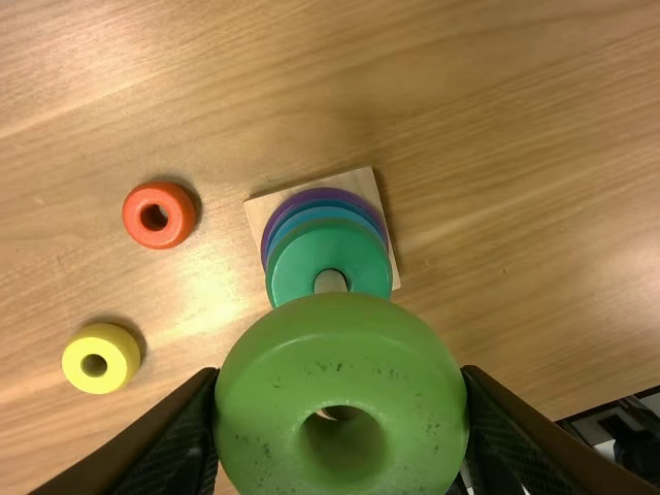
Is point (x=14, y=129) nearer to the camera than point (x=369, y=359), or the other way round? point (x=369, y=359)
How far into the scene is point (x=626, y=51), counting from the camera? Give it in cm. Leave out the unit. 26.2
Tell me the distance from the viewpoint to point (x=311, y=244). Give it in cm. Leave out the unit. 18.3
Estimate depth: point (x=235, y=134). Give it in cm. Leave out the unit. 25.9
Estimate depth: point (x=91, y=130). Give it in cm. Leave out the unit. 25.3
